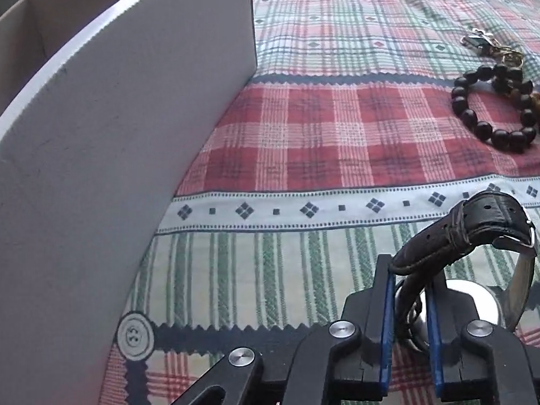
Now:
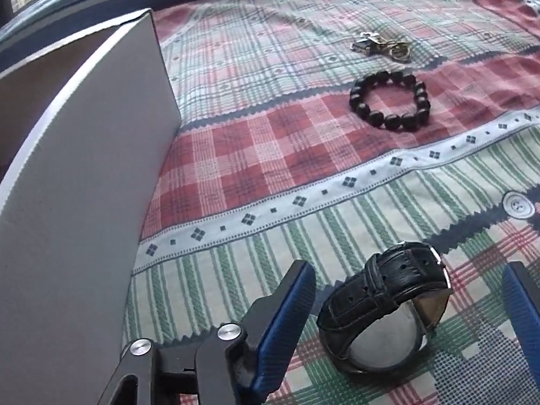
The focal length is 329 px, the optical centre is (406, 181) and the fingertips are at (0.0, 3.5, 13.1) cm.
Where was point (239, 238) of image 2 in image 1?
[292, 230]
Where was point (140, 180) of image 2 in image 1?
[193, 124]
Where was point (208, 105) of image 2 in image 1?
[291, 60]
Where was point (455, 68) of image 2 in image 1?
out of view
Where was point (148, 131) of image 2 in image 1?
[216, 70]
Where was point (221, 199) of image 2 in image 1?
[282, 176]
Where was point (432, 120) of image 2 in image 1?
[535, 150]
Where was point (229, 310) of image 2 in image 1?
[260, 311]
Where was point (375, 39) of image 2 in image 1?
[489, 40]
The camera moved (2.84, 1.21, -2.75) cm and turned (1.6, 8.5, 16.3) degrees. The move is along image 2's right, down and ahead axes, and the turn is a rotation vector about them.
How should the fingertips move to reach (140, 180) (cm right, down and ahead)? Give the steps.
Match in image 1: (193, 124)
Lens distortion: too large to triangulate
Depth by eye ≈ 15.7 cm
Right of the camera ≈ -16.7 cm
Down from the camera ≈ -0.1 cm
From the fingertips = (right, down, depth) − fingertips = (-16.7, -0.1, 15.7) − (0.0, 3.5, 13.1) = (-16.7, -3.6, 2.6) cm
Would closing now pinch that exact spot? no
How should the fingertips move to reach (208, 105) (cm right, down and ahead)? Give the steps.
Match in image 1: (291, 60)
Lens distortion: too large to triangulate
Depth by eye ≈ 23.4 cm
Right of the camera ≈ -16.6 cm
Down from the camera ≈ -6.4 cm
From the fingertips = (right, down, depth) − fingertips = (-16.6, -6.4, 23.4) − (0.0, 3.5, 13.1) = (-16.6, -9.9, 10.3) cm
Would closing now pinch that exact spot? no
